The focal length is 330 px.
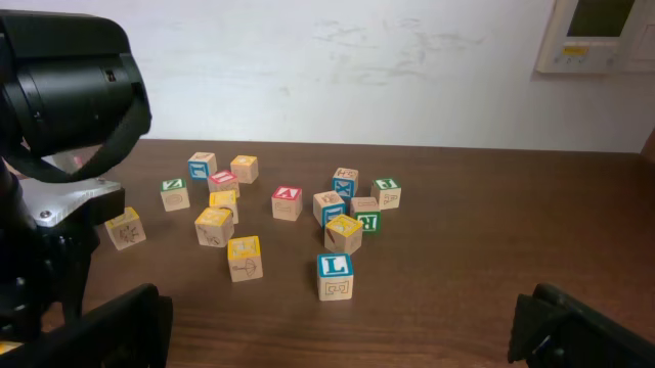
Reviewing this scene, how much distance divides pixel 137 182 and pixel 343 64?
0.385 metres

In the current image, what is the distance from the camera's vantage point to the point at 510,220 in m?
0.430

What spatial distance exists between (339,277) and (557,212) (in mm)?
346

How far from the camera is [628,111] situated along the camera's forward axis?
2.003ft

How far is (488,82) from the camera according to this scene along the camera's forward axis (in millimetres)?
587

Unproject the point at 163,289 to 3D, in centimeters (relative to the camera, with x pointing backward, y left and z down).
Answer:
(-31.8, 15.5, 10.3)

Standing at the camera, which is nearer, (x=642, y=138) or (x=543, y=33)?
(x=543, y=33)

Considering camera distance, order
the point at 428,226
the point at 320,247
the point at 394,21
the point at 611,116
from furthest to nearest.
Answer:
the point at 611,116, the point at 394,21, the point at 428,226, the point at 320,247

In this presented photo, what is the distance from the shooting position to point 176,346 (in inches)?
10.45

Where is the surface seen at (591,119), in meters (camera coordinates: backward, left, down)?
(-0.618, -0.501, -0.120)

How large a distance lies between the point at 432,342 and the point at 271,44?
0.502 metres

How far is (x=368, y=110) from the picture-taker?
61.7 centimetres

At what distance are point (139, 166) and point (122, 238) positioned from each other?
0.221 meters

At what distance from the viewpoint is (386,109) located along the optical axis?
615 millimetres

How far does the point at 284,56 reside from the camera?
22.52 inches

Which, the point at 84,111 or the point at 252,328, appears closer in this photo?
the point at 84,111

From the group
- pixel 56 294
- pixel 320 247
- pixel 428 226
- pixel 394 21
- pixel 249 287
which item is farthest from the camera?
pixel 394 21

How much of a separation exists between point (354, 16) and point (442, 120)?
9.68 inches

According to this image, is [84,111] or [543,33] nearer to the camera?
[84,111]

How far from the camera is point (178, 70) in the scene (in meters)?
0.586

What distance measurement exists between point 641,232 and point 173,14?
742 millimetres

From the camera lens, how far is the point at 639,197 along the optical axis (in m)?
0.495

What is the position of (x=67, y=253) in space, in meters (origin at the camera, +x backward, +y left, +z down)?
(-0.189, 0.148, 0.040)
